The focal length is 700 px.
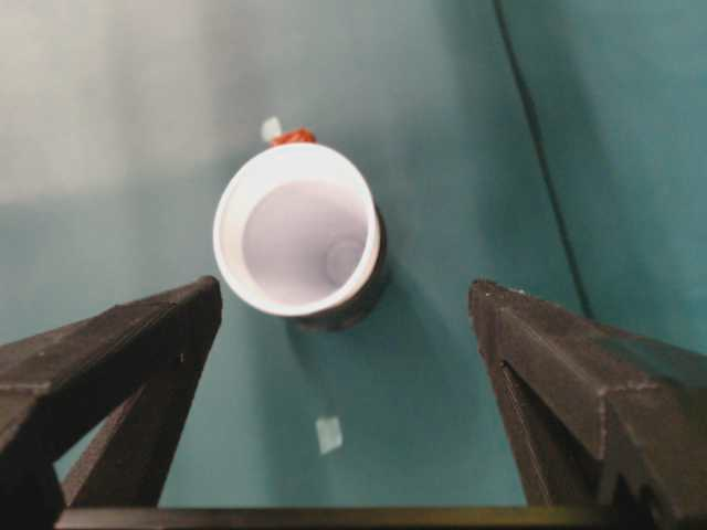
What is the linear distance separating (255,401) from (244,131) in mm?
164

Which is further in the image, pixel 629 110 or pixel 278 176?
pixel 629 110

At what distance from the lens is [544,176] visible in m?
0.404

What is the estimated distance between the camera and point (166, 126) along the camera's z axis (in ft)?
1.397

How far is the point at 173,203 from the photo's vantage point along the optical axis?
413mm

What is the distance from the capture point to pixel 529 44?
0.425 meters

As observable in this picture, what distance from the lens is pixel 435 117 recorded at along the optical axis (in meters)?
0.417

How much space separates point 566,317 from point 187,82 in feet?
1.283

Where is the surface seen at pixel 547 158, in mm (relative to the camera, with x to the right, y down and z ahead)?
(106, -82, 407)

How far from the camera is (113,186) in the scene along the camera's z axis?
41.8cm

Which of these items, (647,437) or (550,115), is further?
(550,115)

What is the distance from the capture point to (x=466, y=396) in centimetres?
37.4

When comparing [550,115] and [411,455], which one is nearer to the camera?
[411,455]

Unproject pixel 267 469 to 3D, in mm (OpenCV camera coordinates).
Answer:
(-53, 93, 371)

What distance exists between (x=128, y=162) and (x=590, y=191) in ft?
0.909

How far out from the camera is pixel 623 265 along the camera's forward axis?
0.389m

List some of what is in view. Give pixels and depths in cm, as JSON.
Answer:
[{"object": "paper cup", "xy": [299, 236], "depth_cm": 37.5}, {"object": "red handle cup holder", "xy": [370, 292], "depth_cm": 36.0}]

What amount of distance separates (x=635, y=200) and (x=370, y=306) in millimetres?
166
